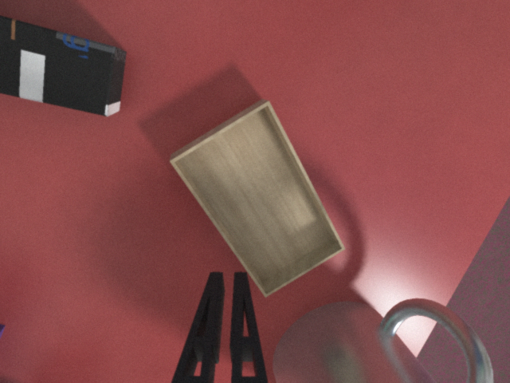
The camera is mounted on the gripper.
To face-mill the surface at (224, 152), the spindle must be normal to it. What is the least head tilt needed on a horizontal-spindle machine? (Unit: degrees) 90
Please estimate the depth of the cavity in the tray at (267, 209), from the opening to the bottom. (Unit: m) 0.013
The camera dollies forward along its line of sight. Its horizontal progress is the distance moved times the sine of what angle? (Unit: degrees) 22
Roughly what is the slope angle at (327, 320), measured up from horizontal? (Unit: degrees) 90
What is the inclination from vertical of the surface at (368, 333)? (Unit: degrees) 0
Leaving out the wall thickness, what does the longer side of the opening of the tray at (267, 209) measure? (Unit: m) 0.092
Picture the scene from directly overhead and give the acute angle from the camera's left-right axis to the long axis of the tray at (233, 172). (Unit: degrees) 61
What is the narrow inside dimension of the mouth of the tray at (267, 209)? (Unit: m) 0.051
